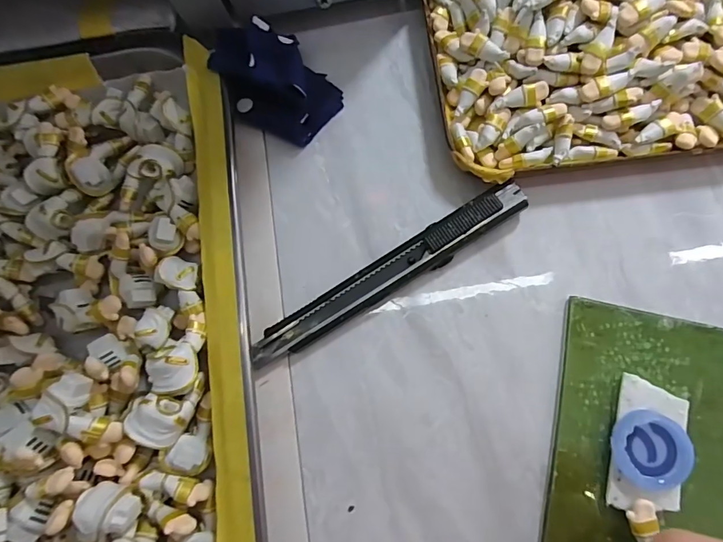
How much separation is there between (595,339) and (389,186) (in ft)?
0.357

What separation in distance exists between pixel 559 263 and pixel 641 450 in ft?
0.254

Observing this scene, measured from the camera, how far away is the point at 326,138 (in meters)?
0.205

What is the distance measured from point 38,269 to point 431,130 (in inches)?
7.21

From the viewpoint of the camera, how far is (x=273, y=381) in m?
0.185

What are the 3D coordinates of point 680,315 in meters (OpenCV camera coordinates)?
(0.131, 0.018, 0.165)

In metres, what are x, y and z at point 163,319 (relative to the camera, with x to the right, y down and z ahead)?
(-0.080, 0.020, 0.181)

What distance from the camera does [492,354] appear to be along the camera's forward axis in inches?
6.84

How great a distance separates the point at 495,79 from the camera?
18.0 centimetres

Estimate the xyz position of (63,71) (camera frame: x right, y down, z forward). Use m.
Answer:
(-0.138, -0.093, 0.210)

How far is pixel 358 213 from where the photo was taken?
19.5 cm

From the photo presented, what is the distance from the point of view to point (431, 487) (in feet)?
0.549

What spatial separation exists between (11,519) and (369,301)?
14.2 cm

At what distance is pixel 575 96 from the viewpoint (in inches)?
6.67

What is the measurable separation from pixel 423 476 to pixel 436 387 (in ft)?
0.114

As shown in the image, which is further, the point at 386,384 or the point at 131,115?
the point at 131,115

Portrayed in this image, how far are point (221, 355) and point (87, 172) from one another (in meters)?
0.102

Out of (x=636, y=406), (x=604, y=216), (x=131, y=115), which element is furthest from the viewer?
(x=131, y=115)

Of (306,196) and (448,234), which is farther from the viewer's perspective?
(306,196)

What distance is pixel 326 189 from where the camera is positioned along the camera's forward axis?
0.653 feet

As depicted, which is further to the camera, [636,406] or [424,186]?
[424,186]

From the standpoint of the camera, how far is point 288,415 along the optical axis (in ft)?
0.597

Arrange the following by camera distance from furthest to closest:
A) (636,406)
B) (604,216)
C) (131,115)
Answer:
(131,115)
(604,216)
(636,406)
